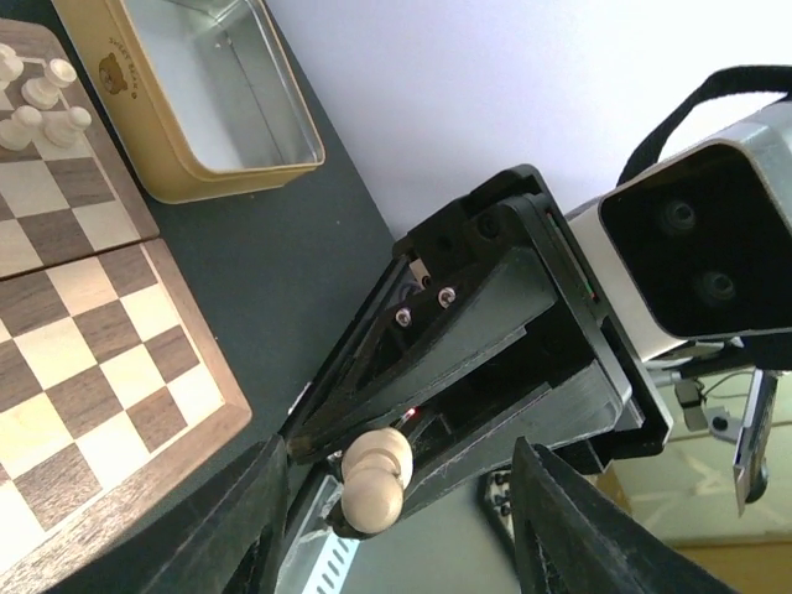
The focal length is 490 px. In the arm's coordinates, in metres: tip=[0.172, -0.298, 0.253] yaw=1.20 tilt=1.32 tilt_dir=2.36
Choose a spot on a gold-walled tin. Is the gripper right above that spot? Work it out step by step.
Gold-walled tin: pixel (223, 180)
Spot straight below the gripper: (380, 472)
Gap right in the image ~ 0.045 m, after correcting for the viewing angle (in raw pixels, the point is left of the landing spot)
Gap up in the image ~ 0.261 m
Image right, in the arm's axes = (cos(yaw), sin(yaw)) = (cos(1.20), sin(1.20)) = (0.362, 0.932)
Image up, in the arm's axes = (-sin(yaw), cos(yaw)) = (-0.932, 0.362)
Move = gap right * image right + gap up * image up = 0.045 * (0.362, 0.932) + 0.261 * (-0.932, 0.362) = (-0.227, 0.136) m
New position = tip + move = (0.172, -0.298) + (-0.227, 0.136) = (-0.055, -0.162) m
Length of the move = sqrt((-0.227)**2 + 0.136**2) = 0.265 m
Lined up (within 0.02 m)? 0.265 >= 0.02, so no
